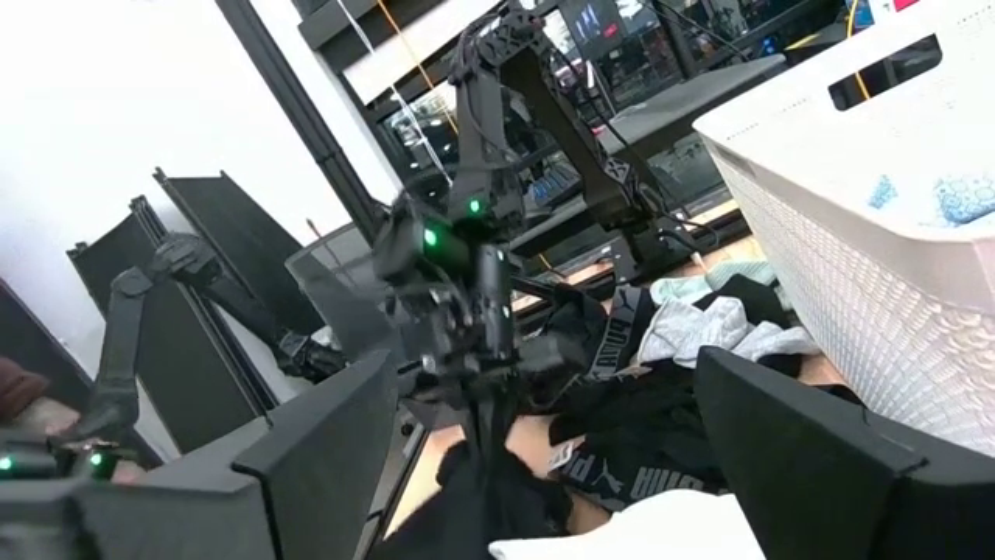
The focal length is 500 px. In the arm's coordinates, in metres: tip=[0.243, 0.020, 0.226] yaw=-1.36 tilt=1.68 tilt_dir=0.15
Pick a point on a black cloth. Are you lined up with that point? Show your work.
Black cloth: pixel (495, 504)
Spot straight below the gripper: below the picture
Error right in the picture ≈ -0.128 m
Error up in the picture ≈ 0.248 m
Picture right, in the arm's axes = (cos(yaw), sin(yaw)) = (cos(-1.36), sin(-1.36)) = (0.209, -0.978)
Picture up, in the arm's axes = (-sin(yaw), cos(yaw)) = (0.978, 0.209)
Move = error right × picture right + error up × picture up = -0.128 × (0.209, -0.978) + 0.248 × (0.978, 0.209) = (0.216, 0.177) m
New position = tip + move = (0.243, 0.020) + (0.216, 0.177) = (0.459, 0.197) m
Length of the move = √(0.216² + 0.177²) = 0.279 m
Lined up (within 0.02 m)? 0.279 ≥ 0.02, so no
